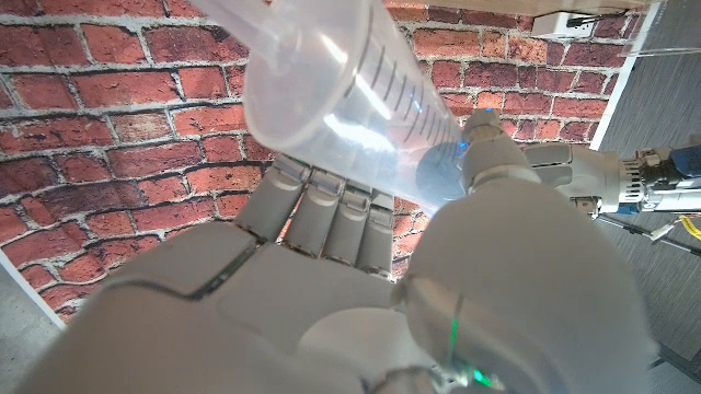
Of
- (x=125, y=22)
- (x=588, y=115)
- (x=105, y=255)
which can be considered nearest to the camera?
(x=125, y=22)

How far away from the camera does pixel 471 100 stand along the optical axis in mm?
666

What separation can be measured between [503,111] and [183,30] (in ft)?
2.682

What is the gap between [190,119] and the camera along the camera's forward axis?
55.8cm

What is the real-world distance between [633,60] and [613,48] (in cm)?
9.3

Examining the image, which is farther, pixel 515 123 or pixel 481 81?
pixel 515 123

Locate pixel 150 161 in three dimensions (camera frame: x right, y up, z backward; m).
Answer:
(-0.465, 0.093, -0.554)

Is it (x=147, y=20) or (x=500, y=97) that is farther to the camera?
(x=500, y=97)

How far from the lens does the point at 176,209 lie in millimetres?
621

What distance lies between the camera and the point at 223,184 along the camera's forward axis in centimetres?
63.7

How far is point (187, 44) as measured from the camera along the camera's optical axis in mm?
498

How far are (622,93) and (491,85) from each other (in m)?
0.612

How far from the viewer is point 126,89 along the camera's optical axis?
1.595 ft

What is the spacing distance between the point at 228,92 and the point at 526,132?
0.871 m

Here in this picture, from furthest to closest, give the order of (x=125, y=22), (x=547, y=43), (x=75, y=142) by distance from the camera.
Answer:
1. (x=547, y=43)
2. (x=75, y=142)
3. (x=125, y=22)

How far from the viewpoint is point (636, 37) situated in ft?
2.484

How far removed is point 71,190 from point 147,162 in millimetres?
169

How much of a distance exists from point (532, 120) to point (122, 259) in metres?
1.238

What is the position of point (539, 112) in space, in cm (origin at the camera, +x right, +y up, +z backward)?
(59.0, 27.5, -77.6)

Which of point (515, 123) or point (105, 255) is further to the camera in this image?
point (515, 123)

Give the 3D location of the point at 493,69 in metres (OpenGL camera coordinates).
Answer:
(0.382, 0.347, -0.670)

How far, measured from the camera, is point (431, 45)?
0.600 m

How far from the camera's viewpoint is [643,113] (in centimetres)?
96.1
